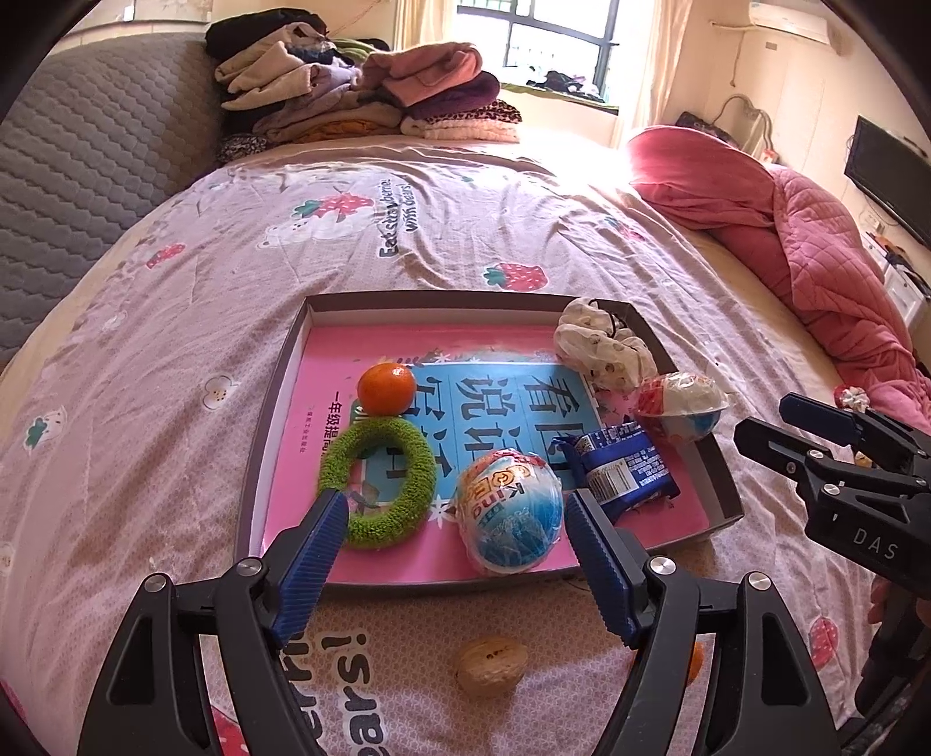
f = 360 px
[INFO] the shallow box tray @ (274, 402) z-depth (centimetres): 21.5
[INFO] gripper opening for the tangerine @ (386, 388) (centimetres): 3.9
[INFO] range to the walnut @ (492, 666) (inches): 4.9
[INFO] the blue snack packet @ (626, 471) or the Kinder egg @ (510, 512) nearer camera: Kinder egg
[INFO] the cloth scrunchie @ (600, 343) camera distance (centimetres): 23.3
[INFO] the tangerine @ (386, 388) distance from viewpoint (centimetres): 22.1
